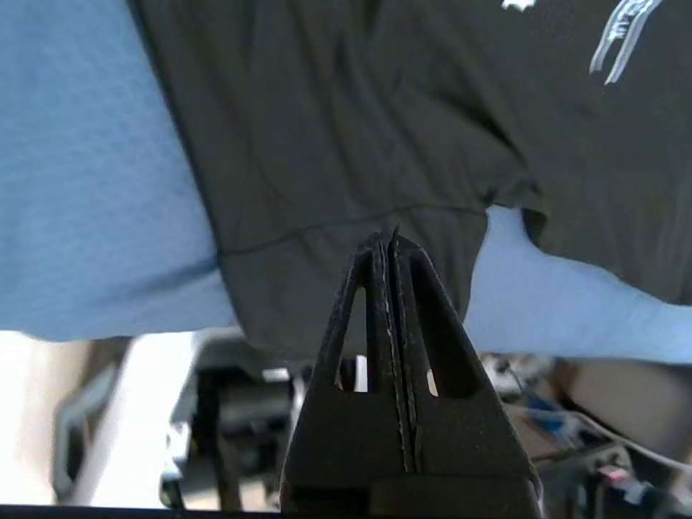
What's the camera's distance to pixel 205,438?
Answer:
28.8 inches
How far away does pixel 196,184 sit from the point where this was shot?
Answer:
9.1 inches
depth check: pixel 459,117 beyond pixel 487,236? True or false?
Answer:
false
